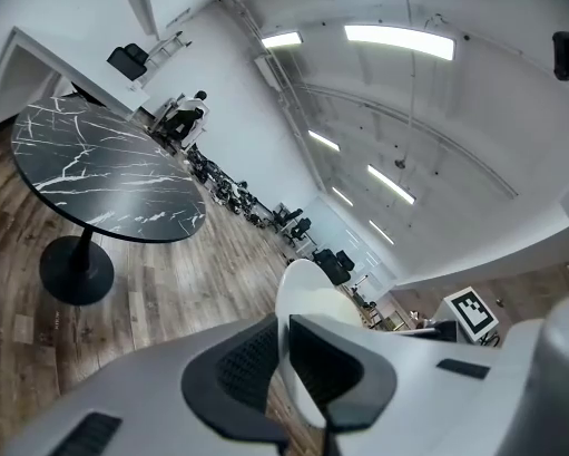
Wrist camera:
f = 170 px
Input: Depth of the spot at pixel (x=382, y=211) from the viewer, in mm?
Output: The spot at pixel (x=382, y=211) sits about 5928 millimetres away.
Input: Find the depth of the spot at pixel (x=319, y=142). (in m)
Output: Estimated at 5.629 metres.
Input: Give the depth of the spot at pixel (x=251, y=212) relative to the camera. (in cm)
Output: Roughly 447.0 centimetres from the viewpoint.
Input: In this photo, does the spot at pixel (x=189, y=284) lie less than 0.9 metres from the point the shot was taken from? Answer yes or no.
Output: no
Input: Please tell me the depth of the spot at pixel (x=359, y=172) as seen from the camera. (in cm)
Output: 565.0 centimetres.
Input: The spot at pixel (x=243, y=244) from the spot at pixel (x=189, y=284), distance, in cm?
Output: roughly 152.1 centimetres
